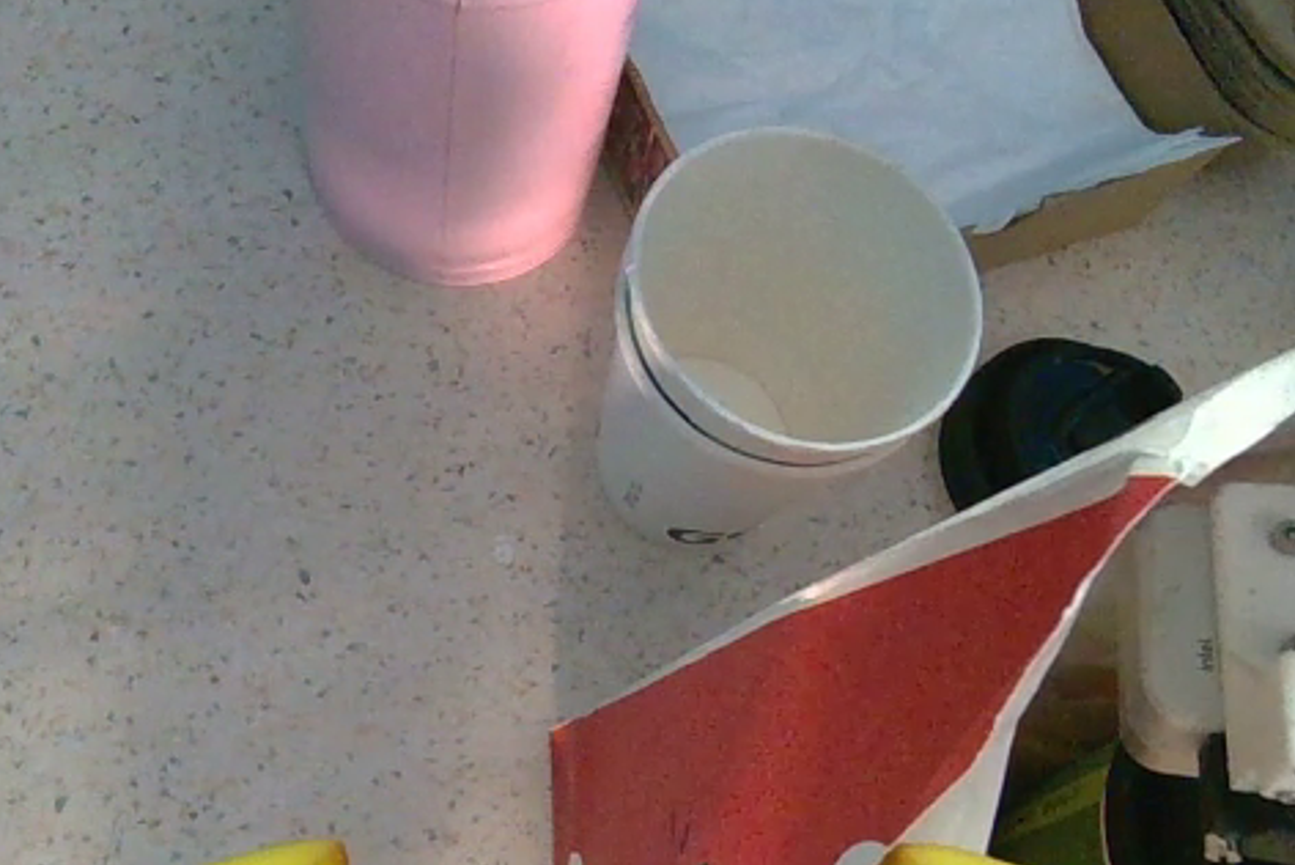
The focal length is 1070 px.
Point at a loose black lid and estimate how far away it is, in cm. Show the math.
Position in the image: (1065, 416)
Opposite edges: (938, 451), (1137, 357)
Size in pixels = √((1137 − 938)² + (451 − 357)²) = 220 px
Real size ≈ 7.8 cm
Distance = focal length × real size / size in pixels = 1070 × 7.8 / 220 = 37.9 cm
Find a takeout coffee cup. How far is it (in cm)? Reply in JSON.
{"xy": [794, 330], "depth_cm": 32.4}
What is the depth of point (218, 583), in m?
0.334
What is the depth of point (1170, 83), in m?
0.409
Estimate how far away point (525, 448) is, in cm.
36.5
